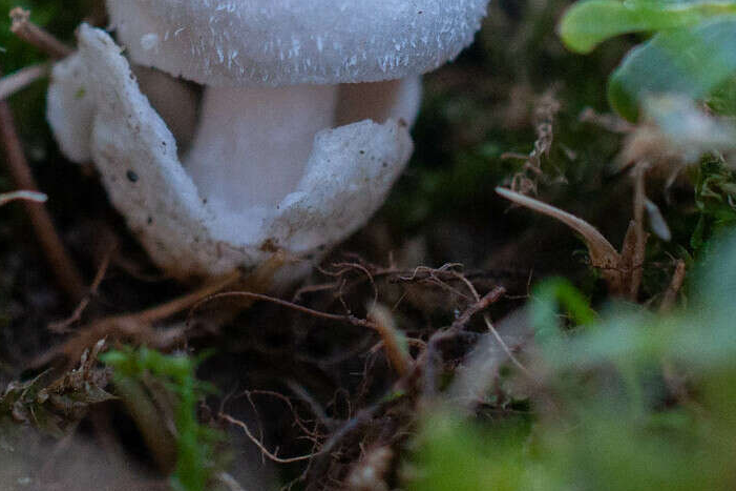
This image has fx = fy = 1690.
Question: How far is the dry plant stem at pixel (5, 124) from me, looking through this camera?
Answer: The camera is separated from the dry plant stem at pixel (5, 124) by 14.3 centimetres.

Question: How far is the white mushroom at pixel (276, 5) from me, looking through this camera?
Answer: The camera is separated from the white mushroom at pixel (276, 5) by 12.6 centimetres.

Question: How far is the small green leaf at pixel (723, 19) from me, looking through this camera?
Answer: The camera is separated from the small green leaf at pixel (723, 19) by 11.6 centimetres.

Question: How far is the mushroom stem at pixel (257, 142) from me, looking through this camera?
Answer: The camera is separated from the mushroom stem at pixel (257, 142) by 14.5 centimetres.

